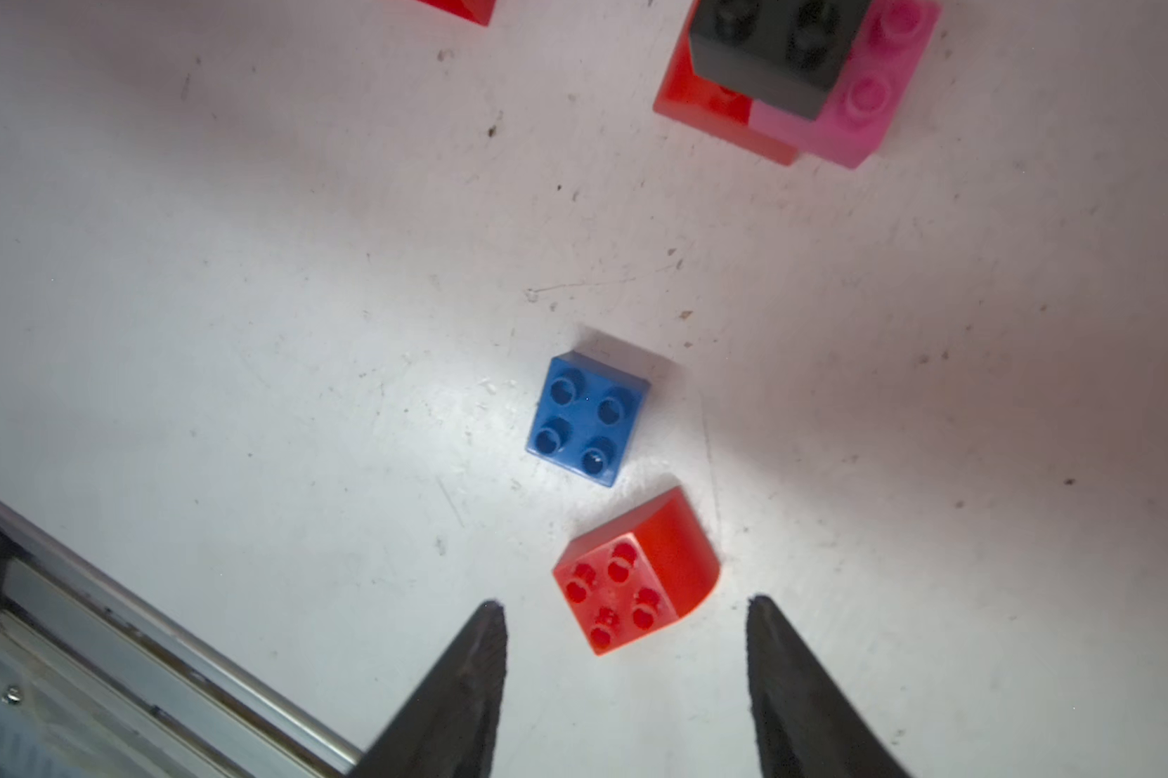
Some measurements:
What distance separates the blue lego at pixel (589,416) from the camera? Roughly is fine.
15cm
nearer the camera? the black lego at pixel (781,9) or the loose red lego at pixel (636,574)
the black lego
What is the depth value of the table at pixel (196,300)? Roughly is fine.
20cm
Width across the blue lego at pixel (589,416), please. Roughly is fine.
3cm
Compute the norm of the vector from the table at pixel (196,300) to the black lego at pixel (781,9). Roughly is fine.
24cm
